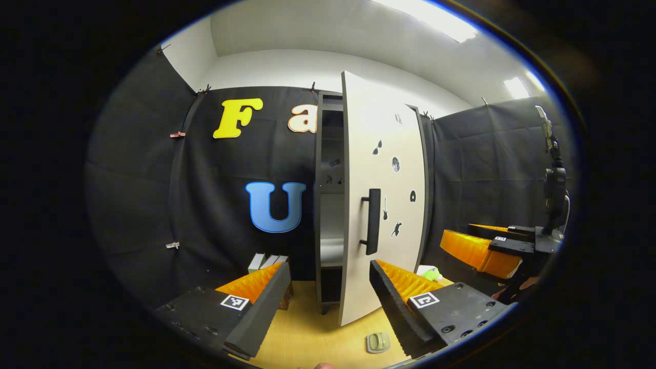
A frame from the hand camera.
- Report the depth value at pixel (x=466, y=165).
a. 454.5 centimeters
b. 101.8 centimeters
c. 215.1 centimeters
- b
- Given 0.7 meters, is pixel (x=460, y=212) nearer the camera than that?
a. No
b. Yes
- a
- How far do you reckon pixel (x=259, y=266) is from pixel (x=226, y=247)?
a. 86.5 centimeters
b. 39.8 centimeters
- b
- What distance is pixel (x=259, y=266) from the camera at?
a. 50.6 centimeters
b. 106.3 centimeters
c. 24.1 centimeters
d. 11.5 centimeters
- a
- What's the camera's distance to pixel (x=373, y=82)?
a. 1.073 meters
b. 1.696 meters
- a
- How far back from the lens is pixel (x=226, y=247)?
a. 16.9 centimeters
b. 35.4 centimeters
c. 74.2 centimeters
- c
